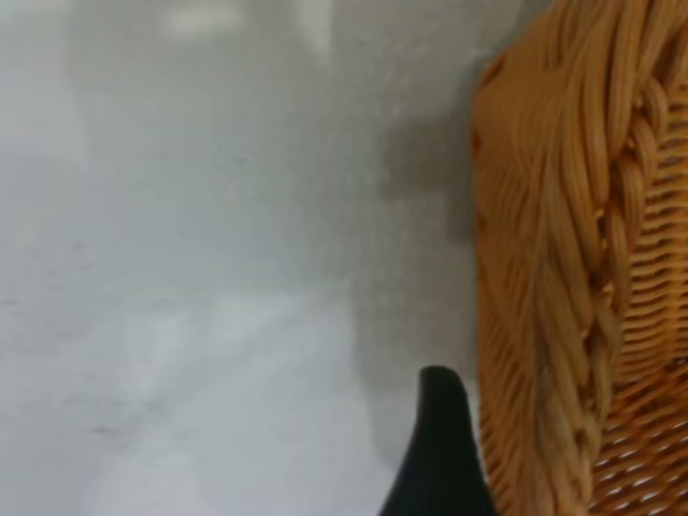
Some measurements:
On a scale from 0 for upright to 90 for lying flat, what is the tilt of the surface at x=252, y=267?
90 deg
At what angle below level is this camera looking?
60 deg
